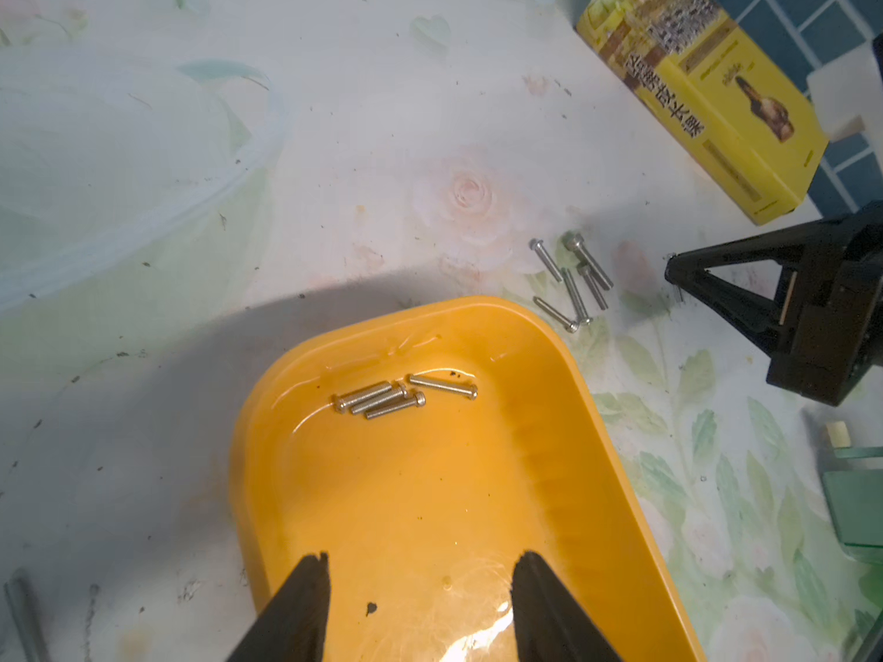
Which of the two, the stubby screw at <574, 325> or the slim screw at <414, 401>, is closer to the fingers of the gripper? -> slim screw
